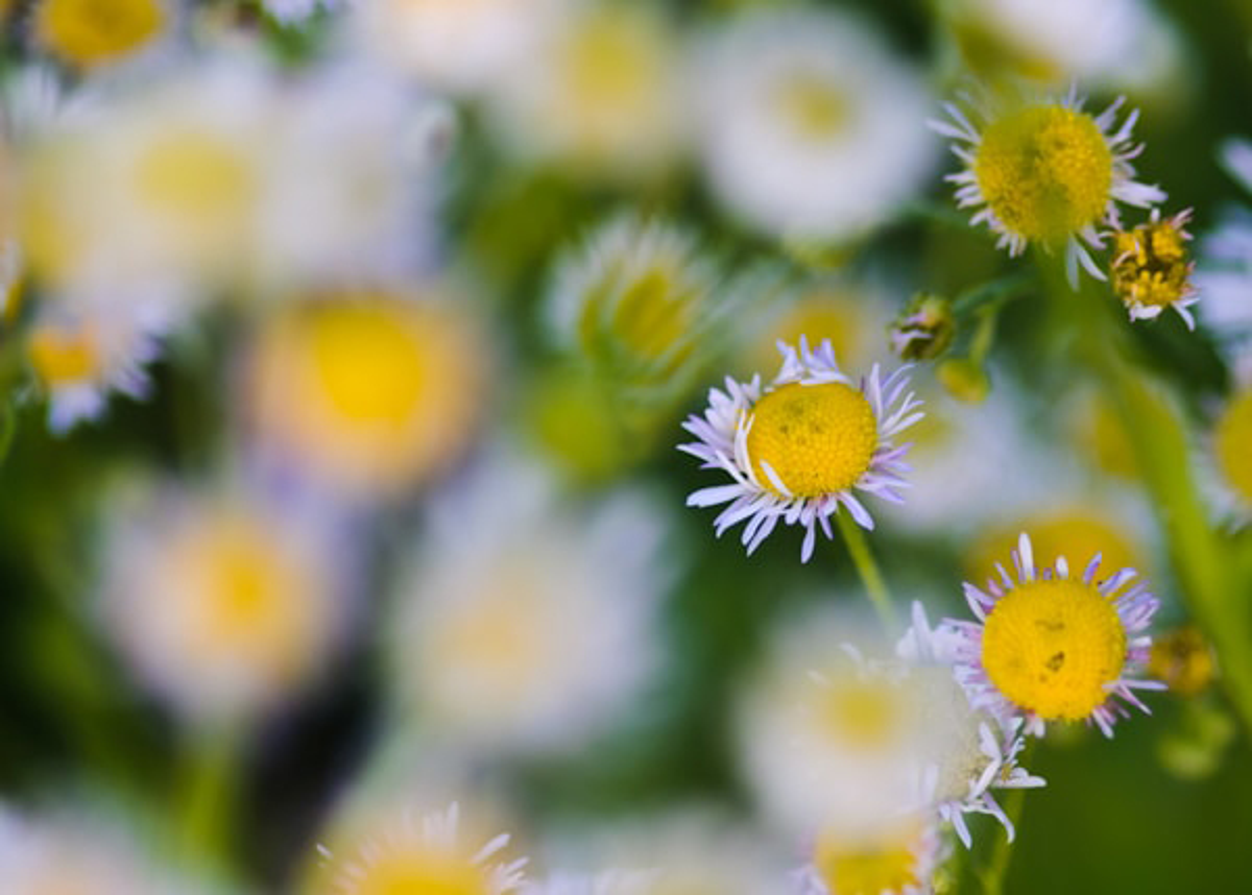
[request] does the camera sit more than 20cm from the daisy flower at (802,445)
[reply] No.
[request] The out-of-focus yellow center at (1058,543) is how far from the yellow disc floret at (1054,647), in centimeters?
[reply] 3.0
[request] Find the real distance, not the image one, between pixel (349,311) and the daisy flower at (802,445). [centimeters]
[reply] 5.4
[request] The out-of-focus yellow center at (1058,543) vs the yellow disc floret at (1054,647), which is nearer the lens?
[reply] yellow disc floret
